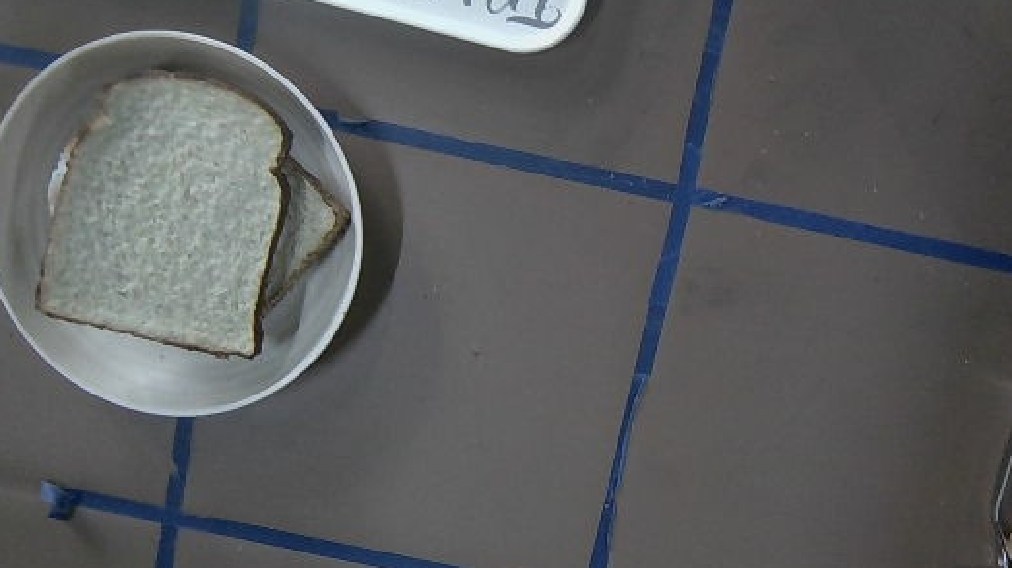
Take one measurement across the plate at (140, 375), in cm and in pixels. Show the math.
Physical span ≈ 20.0 cm
Edge pixels: (87, 391), (253, 58)
Span in the image = √((253 − 87)² + (391 − 58)²) = 372 px
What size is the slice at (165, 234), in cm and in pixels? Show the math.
Physical span ≈ 13.3 cm
Edge pixels: (144, 336), (198, 78)
Span in the image = √((198 − 144)² + (336 − 78)²) = 264 px
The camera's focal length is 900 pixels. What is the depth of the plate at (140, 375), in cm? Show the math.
Distance = focal length × physical span ÷ span in the image = 900 × 20.0 ÷ 372 = 48.4 cm
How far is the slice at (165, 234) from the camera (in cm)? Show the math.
Distance = focal length × physical span ÷ span in the image = 900 × 13.3 ÷ 264 = 45.3 cm
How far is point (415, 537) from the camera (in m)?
0.515
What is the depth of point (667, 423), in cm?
50.5
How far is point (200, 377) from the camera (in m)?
0.494
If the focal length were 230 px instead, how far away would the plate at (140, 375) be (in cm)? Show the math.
Distance = focal length × physical span ÷ span in the image = 230 × 20.0 ÷ 372 = 12.4 cm
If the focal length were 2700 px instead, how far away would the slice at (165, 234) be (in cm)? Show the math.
Distance = focal length × physical span ÷ span in the image = 2700 × 13.3 ÷ 264 = 136.0 cm
